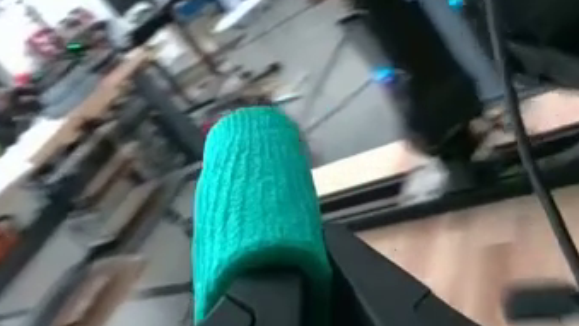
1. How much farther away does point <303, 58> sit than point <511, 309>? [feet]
13.1 feet.
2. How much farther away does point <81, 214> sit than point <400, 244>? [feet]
6.1 feet.
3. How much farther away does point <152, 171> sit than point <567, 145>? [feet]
7.4 feet.
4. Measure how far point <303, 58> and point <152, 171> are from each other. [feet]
6.2 feet.
